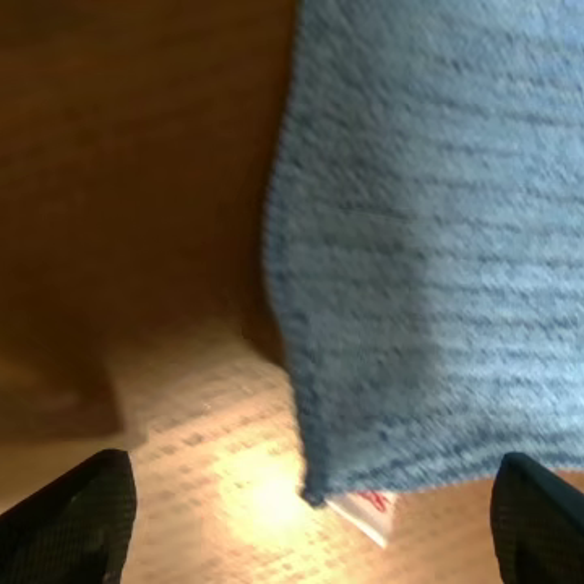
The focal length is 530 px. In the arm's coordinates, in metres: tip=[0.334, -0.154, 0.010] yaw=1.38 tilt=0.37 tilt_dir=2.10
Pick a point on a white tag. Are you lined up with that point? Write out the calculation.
White tag: at (364, 508)
Going straight down, the gripper lands at: (278, 429)
Gap right in the image: about 0.019 m
Gap up in the image: about -0.020 m
Image right, in the arm's axes = (cos(yaw), sin(yaw)) = (cos(1.38), sin(1.38)) = (0.190, 0.982)
Image up, in the arm's axes = (-sin(yaw), cos(yaw)) = (-0.982, 0.190)
Move = gap right * image right + gap up * image up = 0.019 * (0.190, 0.982) + (-0.020) * (-0.982, 0.190) = (0.023, 0.015) m
Goal = tip + move = (0.334, -0.154) + (0.023, 0.015) = (0.357, -0.139) m
Length of the move = sqrt(0.023^2 + 0.015^2) = 0.027 m
Lined up (within 0.02 m)? 0.027 >= 0.02, so no
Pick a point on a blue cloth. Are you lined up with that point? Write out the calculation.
Blue cloth: at (544, 221)
Going straight down, the gripper lands at: (278, 429)
Gap right in the image: about 0.061 m
Gap up in the image: about 0.044 m
Image right, in the arm's axes = (cos(yaw), sin(yaw)) = (cos(1.38), sin(1.38)) = (0.190, 0.982)
Image up, in the arm's axes = (-sin(yaw), cos(yaw)) = (-0.982, 0.190)
Move = gap right * image right + gap up * image up = 0.061 * (0.190, 0.982) + 0.044 * (-0.982, 0.190) = (-0.032, 0.068) m
Goal = tip + move = (0.334, -0.154) + (-0.032, 0.068) = (0.302, -0.086) m
Length of the move = sqrt((-0.032)^2 + 0.068^2) = 0.075 m
Lined up (within 0.02 m)? 0.075 >= 0.02, so no
